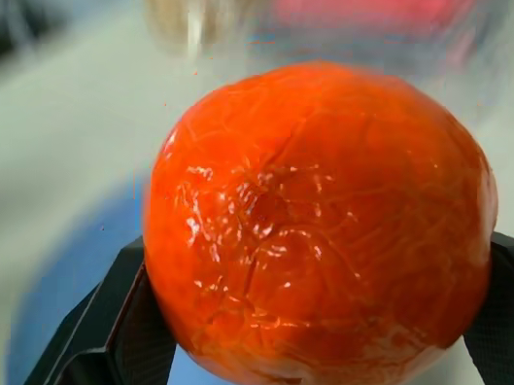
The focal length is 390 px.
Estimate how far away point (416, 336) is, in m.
0.061
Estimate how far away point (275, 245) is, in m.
0.058
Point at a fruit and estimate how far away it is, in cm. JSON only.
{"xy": [318, 229], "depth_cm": 5.8}
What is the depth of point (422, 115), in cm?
6.3
